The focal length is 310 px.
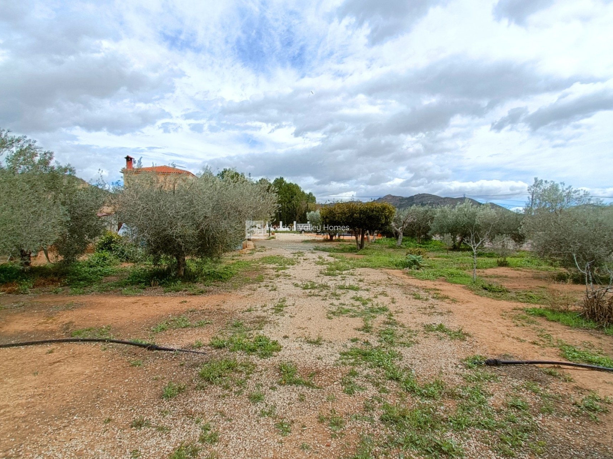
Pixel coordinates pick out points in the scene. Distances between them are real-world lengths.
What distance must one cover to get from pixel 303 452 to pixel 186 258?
32.5 ft

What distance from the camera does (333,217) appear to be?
22820 mm

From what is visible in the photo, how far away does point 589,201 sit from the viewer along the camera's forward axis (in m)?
11.8

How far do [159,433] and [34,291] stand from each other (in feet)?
26.8

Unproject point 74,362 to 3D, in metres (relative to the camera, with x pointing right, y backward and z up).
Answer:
(-3.17, -4.17, -1.81)

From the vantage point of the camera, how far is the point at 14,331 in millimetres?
5277

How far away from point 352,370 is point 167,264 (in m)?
7.95

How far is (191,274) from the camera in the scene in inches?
397

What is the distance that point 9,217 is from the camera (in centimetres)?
603

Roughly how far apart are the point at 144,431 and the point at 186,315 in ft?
12.0

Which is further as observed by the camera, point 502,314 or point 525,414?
point 502,314

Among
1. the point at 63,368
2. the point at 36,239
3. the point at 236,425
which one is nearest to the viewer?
the point at 236,425

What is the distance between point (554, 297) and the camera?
716cm

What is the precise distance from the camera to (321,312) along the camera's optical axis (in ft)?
22.0

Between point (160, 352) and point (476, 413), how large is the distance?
4073 mm

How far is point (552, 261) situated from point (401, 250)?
1001 centimetres

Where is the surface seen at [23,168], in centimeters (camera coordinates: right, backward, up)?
(-764, -822, 164)

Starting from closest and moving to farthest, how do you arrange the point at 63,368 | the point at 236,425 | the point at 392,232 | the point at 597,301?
1. the point at 236,425
2. the point at 63,368
3. the point at 597,301
4. the point at 392,232

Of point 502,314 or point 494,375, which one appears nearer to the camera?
point 494,375

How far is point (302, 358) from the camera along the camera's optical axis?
14.4 feet

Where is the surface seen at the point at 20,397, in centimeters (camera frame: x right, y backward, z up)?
(-309, -329, -182)

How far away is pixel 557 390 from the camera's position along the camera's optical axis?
3709 millimetres

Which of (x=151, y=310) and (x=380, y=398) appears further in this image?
(x=151, y=310)
